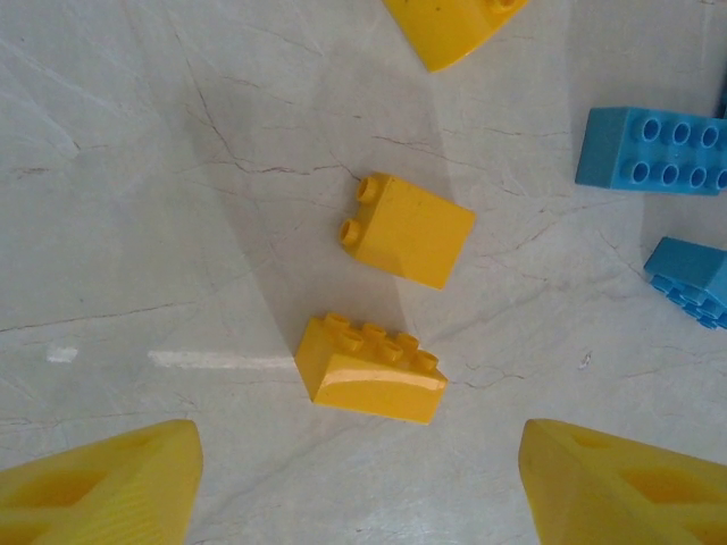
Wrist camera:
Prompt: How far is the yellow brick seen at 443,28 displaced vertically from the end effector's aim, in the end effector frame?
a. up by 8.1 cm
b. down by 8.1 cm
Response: a

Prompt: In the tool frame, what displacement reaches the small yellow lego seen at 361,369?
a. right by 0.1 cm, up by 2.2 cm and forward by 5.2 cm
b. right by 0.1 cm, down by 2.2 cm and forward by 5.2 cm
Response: b

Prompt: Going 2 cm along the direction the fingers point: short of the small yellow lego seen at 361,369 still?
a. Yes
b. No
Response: a

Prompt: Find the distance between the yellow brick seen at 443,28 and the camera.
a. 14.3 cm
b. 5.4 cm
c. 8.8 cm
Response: a

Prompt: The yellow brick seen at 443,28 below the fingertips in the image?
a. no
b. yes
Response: a

